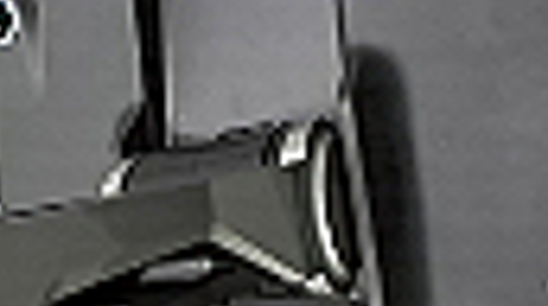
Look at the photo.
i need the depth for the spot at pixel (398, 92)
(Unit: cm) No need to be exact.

Around 42 centimetres.

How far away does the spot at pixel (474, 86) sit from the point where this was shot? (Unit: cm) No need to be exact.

Around 41 centimetres.

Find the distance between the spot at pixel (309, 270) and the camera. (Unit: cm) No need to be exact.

Around 36 centimetres.

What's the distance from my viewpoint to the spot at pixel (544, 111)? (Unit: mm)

Around 390 millimetres.

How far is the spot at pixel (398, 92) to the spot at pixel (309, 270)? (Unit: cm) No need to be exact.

Around 15 centimetres.

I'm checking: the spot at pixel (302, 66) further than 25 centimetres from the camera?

Yes.

